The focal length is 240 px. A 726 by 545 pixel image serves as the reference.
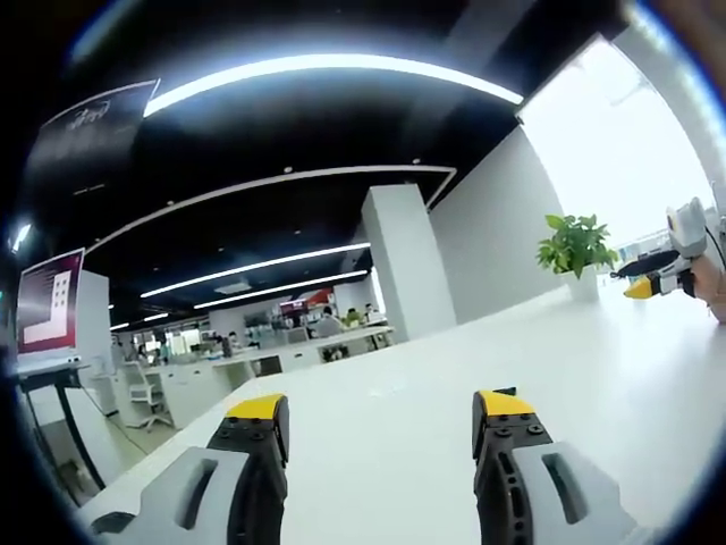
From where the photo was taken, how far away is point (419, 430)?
10.83 inches

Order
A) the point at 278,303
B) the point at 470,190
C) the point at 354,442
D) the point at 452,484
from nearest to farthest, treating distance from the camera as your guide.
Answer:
the point at 452,484 → the point at 354,442 → the point at 470,190 → the point at 278,303

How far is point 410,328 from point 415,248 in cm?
95.2

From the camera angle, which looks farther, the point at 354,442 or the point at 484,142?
the point at 484,142

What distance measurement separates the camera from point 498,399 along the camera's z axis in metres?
0.10

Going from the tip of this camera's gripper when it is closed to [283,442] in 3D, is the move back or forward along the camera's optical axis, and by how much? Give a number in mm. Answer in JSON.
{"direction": "back", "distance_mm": 33}

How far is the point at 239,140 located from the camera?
160.2 centimetres

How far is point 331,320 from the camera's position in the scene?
4.15 meters

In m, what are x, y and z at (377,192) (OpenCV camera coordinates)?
(0.046, -1.160, 2.866)

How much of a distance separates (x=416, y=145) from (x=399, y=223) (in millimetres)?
962

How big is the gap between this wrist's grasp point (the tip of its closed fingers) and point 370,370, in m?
0.62

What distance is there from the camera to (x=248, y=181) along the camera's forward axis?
2135 millimetres

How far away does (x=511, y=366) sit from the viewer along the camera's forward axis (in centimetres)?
39.6

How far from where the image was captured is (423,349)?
83.1cm

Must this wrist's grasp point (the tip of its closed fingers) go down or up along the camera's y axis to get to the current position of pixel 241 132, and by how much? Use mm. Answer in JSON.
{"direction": "up", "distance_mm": 1356}

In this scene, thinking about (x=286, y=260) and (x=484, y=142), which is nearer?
(x=484, y=142)

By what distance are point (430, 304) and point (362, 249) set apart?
90.34 inches

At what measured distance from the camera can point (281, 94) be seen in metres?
1.31

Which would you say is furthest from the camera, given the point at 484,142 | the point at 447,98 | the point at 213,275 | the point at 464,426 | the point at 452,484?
the point at 213,275

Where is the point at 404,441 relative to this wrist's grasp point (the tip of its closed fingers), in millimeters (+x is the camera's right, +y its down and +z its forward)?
(42, 148, 134)

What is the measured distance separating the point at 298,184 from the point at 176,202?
150.1 cm

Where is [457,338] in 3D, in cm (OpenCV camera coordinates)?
(31.6, 20.2, 84.9)

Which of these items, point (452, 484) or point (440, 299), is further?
point (440, 299)

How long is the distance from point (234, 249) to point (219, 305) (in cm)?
167.4

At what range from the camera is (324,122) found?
1.73 metres

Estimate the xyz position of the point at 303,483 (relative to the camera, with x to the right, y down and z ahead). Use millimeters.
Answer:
(-77, 218, 189)

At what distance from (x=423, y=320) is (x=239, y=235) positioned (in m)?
2.81
